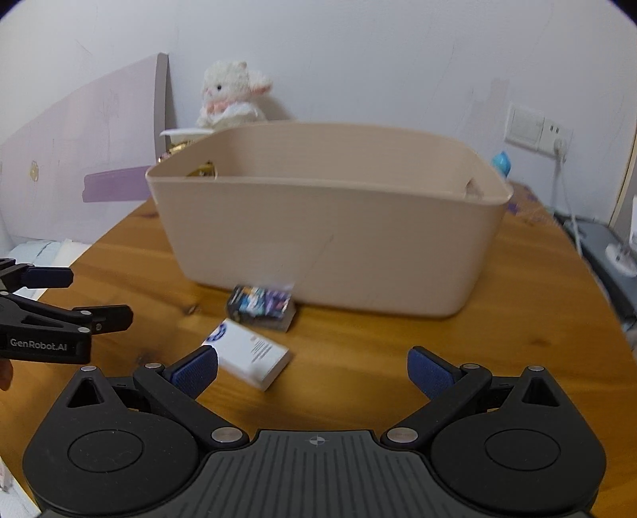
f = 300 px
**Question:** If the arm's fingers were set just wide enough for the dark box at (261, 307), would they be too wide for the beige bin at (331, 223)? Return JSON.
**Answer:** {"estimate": "no"}

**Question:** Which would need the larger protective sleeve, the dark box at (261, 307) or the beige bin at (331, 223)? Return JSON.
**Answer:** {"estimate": "the beige bin"}

